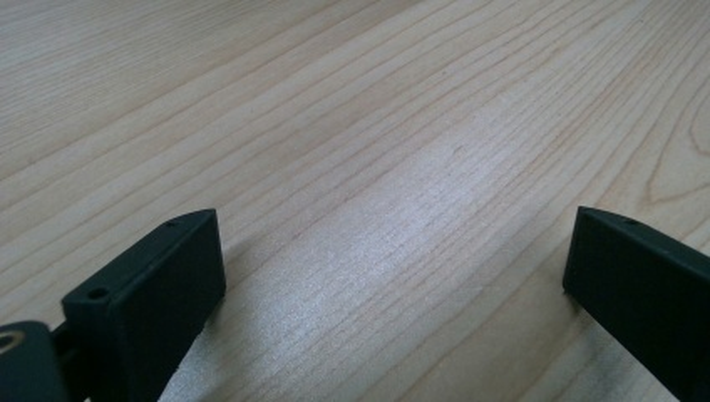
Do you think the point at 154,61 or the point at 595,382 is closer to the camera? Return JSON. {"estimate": "point at 595,382"}
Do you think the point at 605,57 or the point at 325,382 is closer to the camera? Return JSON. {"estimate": "point at 325,382"}
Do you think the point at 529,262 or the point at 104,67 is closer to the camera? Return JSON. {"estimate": "point at 529,262"}
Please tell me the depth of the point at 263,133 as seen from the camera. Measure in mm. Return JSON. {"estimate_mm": 109}
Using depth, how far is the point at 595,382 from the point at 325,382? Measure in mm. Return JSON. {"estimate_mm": 58}
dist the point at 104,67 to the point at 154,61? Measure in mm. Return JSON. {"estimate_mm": 16}
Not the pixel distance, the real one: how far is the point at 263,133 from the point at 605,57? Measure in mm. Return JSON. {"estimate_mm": 117}
